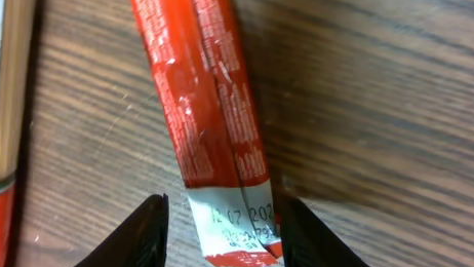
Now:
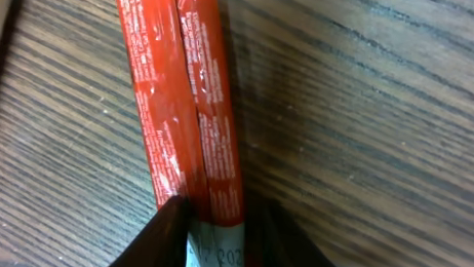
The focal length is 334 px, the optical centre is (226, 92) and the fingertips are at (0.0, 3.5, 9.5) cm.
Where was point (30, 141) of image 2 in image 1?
[67, 141]
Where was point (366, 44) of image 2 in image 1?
[362, 15]
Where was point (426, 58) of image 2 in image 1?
[421, 20]
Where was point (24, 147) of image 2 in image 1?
[63, 147]
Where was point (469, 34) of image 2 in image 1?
out of view
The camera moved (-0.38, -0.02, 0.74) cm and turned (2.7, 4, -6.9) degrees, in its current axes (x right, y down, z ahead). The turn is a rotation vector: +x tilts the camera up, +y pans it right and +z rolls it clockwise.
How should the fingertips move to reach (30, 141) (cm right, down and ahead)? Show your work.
Match in image 1: (67, 141)
Lens distortion: small
Without the rotation = (67, 141) rotated by (-2.7, -4, 6.9) degrees = (30, 137)
Parallax in y = 137 - 141 = -4 px, too small to triangulate
Depth ≈ 11.1 cm
Right of the camera = (x - centre x) · depth / focal length = (30 - 226) · 11.1 / 334 = -6.5 cm
Down from the camera = (y - centre y) · depth / focal length = (141 - 92) · 11.1 / 334 = 1.6 cm
Offset = (right, down, depth) - fingertips = (-6.5, 1.6, 11.1) - (0.0, 3.5, 9.5) = (-6.5, -1.9, 1.6) cm
If I closed now, would that point be between the fingertips? no
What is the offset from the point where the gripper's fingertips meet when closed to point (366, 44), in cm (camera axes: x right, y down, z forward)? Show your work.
Match in image 1: (362, 15)
Lens distortion: small
Without the rotation = (362, 15) rotated by (-2.7, -4, 6.9) degrees = (342, 48)
Parallax in x = 342 - 366 = -24 px
Pixels from centre = 342 - 226 = 116 px
Depth = (focal length · move right - pixels from centre · move ahead) / parallax = (334 · (-0.38) - 116 · 0.74) / (-24) = (-126.92 - 85.84) / (-24) = -212.76 / (-24) = 8.9 cm
Right of the camera = (x - centre x) · depth / focal length = (366 - 226) · 8.9 / 334 = 3.7 cm
Down from the camera = (y - centre y) · depth / focal length = (44 - 92) · 8.9 / 334 = -1.3 cm
Offset = (right, down, depth) - fingertips = (3.7, -1.3, 8.9) - (0.0, 3.5, 9.5) = (3.7, -4.8, -0.6) cm
If I closed now, would that point be between the fingertips? no
